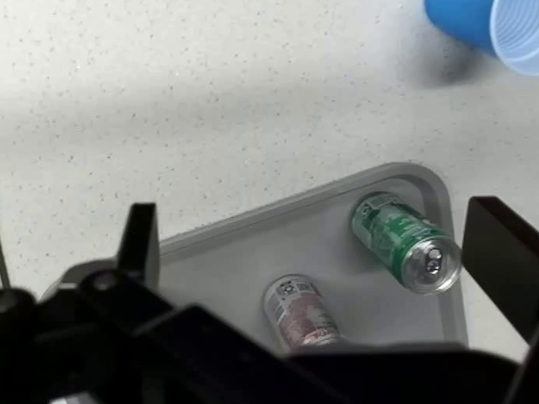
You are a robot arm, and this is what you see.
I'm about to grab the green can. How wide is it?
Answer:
53 millimeters
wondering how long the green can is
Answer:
109 millimeters
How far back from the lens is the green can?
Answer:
477 millimeters
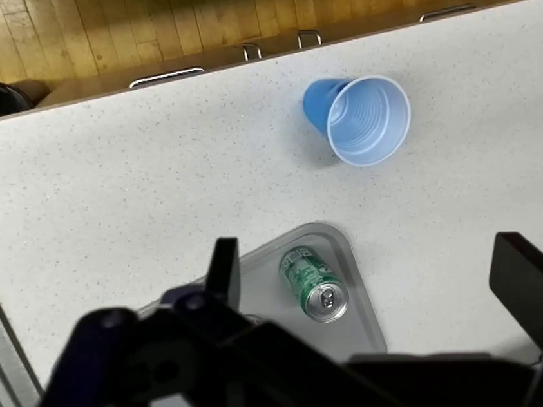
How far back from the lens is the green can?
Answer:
533 millimeters
